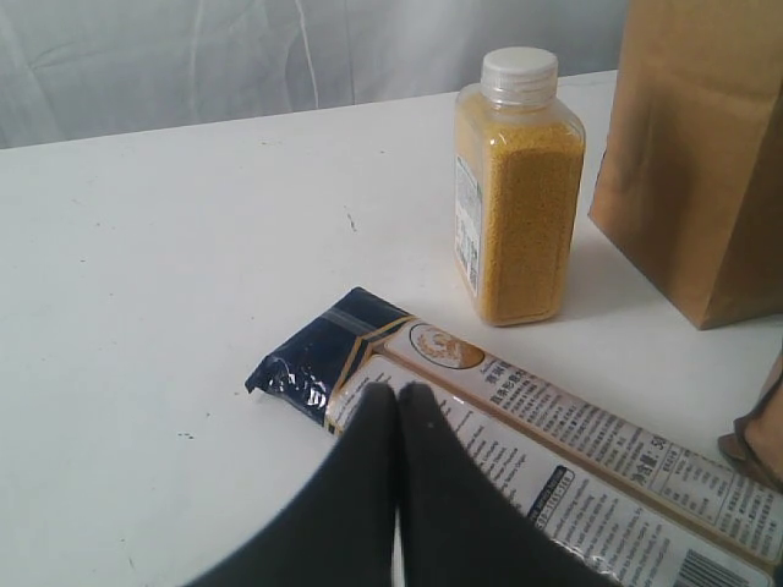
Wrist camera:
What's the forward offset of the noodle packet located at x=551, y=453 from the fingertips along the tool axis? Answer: approx. 12.0 cm
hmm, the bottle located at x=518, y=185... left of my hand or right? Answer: right
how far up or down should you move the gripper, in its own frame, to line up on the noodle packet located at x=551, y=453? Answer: down 9.9 cm
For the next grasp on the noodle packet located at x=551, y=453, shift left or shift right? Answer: right
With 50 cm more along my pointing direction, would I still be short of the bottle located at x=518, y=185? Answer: no
